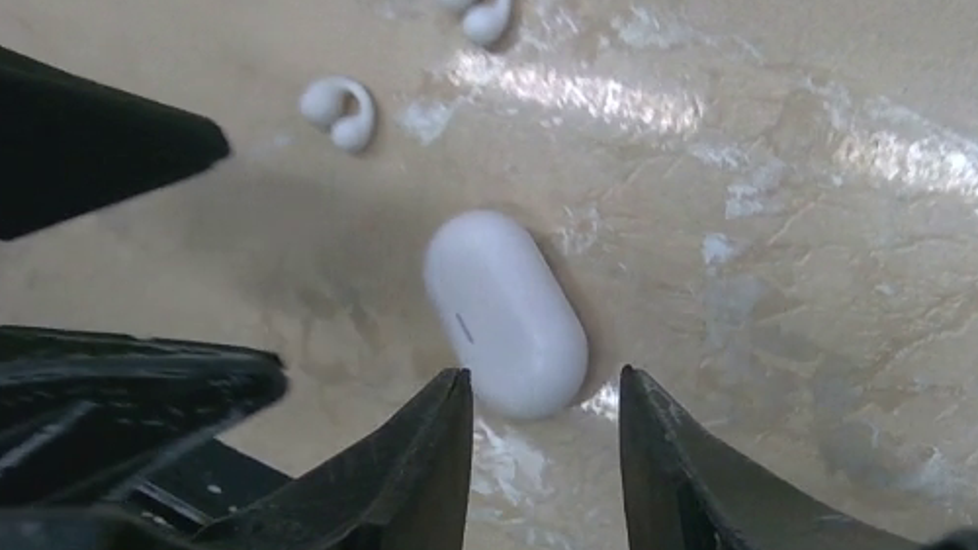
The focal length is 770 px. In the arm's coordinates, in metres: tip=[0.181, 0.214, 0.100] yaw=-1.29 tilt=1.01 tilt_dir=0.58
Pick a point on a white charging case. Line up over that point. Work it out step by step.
White charging case: pixel (497, 296)
Going straight down, the gripper lands at: (672, 371)
Offset right in the picture ≈ -0.045 m
Offset up in the picture ≈ 0.022 m
Picture right, in the arm's axes = (cos(yaw), sin(yaw)) = (cos(-1.29), sin(-1.29)) = (0.277, -0.961)
Picture up, in the arm's axes = (-sin(yaw), cos(yaw)) = (0.961, 0.277)
Move = offset right × picture right + offset up × picture up = -0.045 × (0.277, -0.961) + 0.022 × (0.961, 0.277) = (0.009, 0.049) m
Target = tip + move = (0.181, 0.214) + (0.009, 0.049) = (0.190, 0.263) m
Length of the move = √(0.009² + 0.049²) = 0.050 m
Lined up before the move (within 0.02 m)? 0.050 ≥ 0.02, so no
